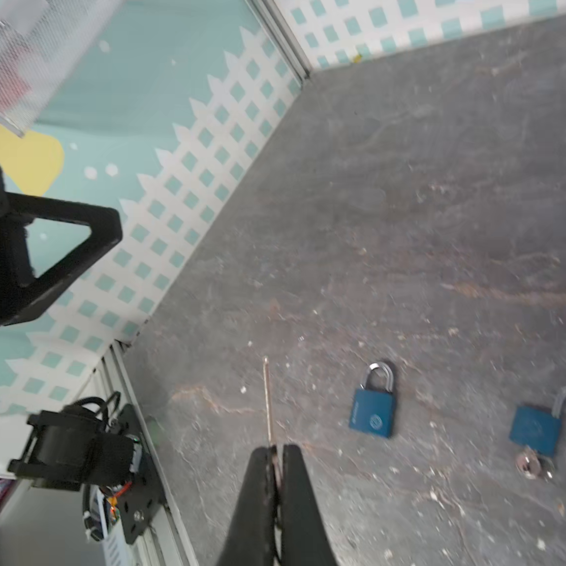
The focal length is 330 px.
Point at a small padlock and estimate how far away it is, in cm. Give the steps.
Location: (372, 411)
Endpoints: (369, 433), (382, 361)
Apparent size = √((382 − 369)² + (433 − 361)²) = 73 px
Real size ≈ 6.4 cm
Distance = focal length × real size / apparent size = 330 × 6.4 / 73 = 28.9 cm
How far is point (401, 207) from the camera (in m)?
0.40
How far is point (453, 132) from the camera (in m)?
0.40
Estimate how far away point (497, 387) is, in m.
0.26
